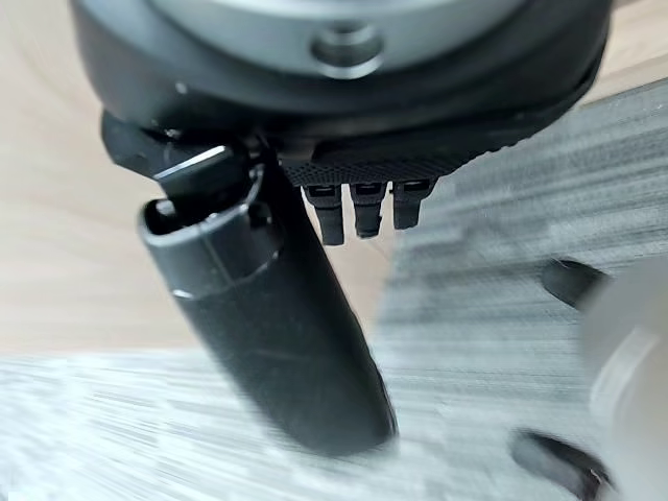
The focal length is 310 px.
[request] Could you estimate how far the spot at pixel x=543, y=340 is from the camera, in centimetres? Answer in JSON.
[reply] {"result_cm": 54.6}
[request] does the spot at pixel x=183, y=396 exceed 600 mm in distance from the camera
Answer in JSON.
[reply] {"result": true}
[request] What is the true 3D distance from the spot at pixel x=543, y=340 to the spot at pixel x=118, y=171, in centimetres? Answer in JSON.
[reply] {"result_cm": 64.8}
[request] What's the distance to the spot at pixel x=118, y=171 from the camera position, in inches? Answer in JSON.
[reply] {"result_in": 10.9}
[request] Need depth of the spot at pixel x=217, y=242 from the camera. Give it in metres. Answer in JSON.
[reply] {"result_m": 0.056}
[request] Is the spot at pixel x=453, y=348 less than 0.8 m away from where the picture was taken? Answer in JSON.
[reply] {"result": true}
